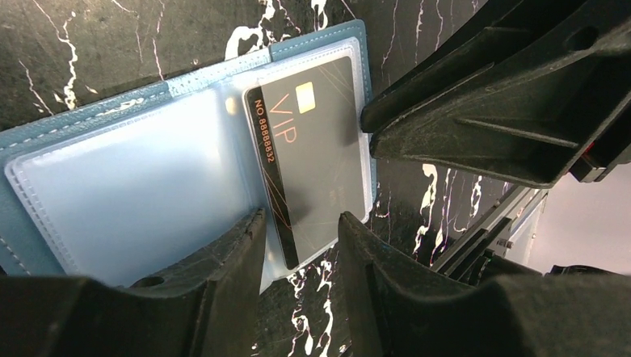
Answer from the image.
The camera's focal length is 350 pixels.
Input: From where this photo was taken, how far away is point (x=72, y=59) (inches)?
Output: 4in.
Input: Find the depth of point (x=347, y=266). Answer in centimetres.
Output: 12cm.
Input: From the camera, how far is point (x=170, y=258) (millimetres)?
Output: 120mm.
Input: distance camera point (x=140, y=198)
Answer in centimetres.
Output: 11cm.
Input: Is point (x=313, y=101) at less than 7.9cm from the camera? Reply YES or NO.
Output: NO.
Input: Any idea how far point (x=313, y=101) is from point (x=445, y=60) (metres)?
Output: 0.06m.
